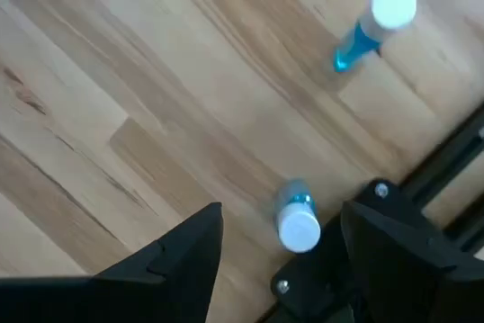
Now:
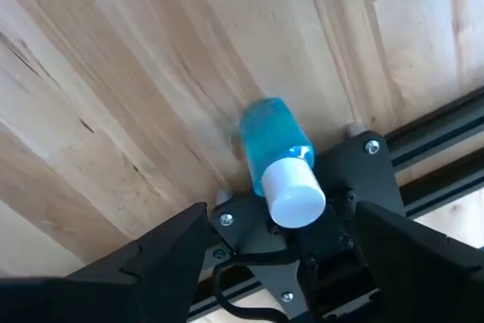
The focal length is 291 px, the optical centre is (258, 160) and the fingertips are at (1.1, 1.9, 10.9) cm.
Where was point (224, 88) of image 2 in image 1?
[259, 185]
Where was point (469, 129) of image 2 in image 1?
[471, 151]
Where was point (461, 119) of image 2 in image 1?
[455, 146]
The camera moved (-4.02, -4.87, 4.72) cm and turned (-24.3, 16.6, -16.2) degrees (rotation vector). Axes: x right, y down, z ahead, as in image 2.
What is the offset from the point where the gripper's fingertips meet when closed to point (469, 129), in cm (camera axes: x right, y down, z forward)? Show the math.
Same point in image 1: (471, 151)
Lens distortion: small
Without the rotation = (471, 151) rotated by (24.3, -16.6, 16.2) degrees = (382, 77)
Shift in x = 382 - 469 = -87 px
Pixels from centre = 382 - 258 = 124 px
Depth = (focal length × move right - pixels from centre × move ahead) / shift = (291 × (-4.02) - 124 × 4.72) / (-87) = (-1169.82 - 585.28) / (-87) = -1755.1 / (-87) = 20.2 cm
Right of the camera ≈ 14.9 cm
Down from the camera ≈ -2.2 cm
From the fingertips = (right, down, depth) - fingertips = (14.9, -2.2, 20.2) - (1.1, 1.9, 10.9) = (13.8, -4.1, 9.3) cm
Is that point where the fingertips would close? no
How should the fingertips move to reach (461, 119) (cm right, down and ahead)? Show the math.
Same point in image 1: (455, 146)
Lens distortion: small
Without the rotation = (455, 146) rotated by (24.3, -16.6, 16.2) degrees = (372, 68)
Shift in x = 372 - 461 = -89 px
Pixels from centre = 372 - 258 = 114 px
Depth = (focal length × move right - pixels from centre × move ahead) / shift = (291 × (-4.02) - 114 × 4.72) / (-89) = (-1169.82 - 538.08) / (-89) = -1707.9 / (-89) = 19.2 cm
Right of the camera ≈ 13.6 cm
Down from the camera ≈ -2.8 cm
From the fingertips = (right, down, depth) - fingertips = (13.6, -2.8, 19.2) - (1.1, 1.9, 10.9) = (12.5, -4.7, 8.3) cm
Is that point where the fingertips would close? no
